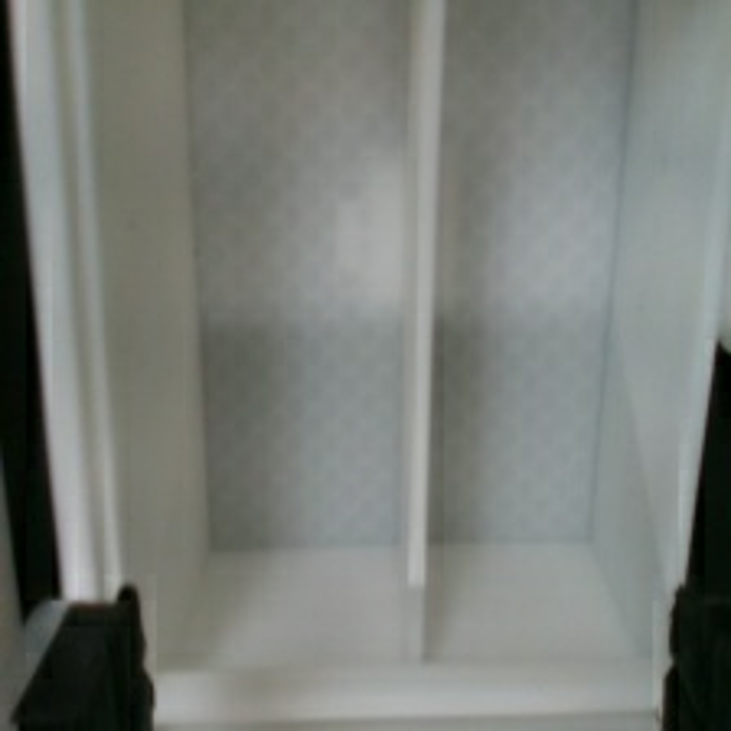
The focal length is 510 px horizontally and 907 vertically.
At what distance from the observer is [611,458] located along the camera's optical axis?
160 millimetres

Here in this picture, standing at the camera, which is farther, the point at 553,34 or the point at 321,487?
the point at 321,487

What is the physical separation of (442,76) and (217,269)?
0.071 meters

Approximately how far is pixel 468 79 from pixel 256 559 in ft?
0.342

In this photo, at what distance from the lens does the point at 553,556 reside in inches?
6.58

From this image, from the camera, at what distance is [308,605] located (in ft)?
0.511

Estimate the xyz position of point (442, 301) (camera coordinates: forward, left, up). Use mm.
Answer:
(153, -21, 10)

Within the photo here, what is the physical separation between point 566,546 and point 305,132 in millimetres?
111

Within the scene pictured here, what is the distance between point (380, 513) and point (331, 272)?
47 mm

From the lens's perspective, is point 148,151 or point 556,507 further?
point 556,507

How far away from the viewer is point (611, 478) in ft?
0.529

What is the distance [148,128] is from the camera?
13.9cm

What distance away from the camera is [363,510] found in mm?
165

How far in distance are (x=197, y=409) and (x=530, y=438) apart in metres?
0.103

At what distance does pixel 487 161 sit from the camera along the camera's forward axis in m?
0.146

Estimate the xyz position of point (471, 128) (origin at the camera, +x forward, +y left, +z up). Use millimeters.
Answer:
(145, -28, 36)

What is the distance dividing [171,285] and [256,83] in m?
0.040

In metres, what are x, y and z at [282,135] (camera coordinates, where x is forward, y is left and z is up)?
(0.144, 0.025, 0.035)

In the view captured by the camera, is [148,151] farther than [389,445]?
No

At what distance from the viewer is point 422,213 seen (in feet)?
0.486

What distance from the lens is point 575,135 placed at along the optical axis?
0.477 ft
